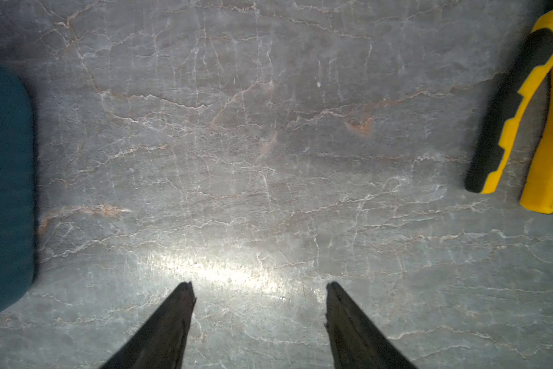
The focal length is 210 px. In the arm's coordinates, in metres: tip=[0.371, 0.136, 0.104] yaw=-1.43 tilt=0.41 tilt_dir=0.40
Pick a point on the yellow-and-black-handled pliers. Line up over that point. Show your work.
Yellow-and-black-handled pliers: pixel (489, 159)
Spot straight below the gripper: (268, 230)
Gap right in the image ≈ 0.157 m
Gap up in the image ≈ 0.060 m
Image right, in the arm's axes = (cos(yaw), sin(yaw)) = (cos(-1.43), sin(-1.43)) = (0.140, -0.990)
Image up, in the arm's axes = (-sin(yaw), cos(yaw)) = (0.990, 0.140)
Move = gap right · image right + gap up · image up = 0.157 · (0.140, -0.990) + 0.060 · (0.990, 0.140) = (0.081, -0.147) m
Target = tip + move = (0.371, 0.136) + (0.081, -0.147) = (0.452, -0.011) m
Distance to move = √(0.081² + (-0.147)²) = 0.168 m
Lined up before the move (within 0.02 m)? 0.168 ≥ 0.02, so no
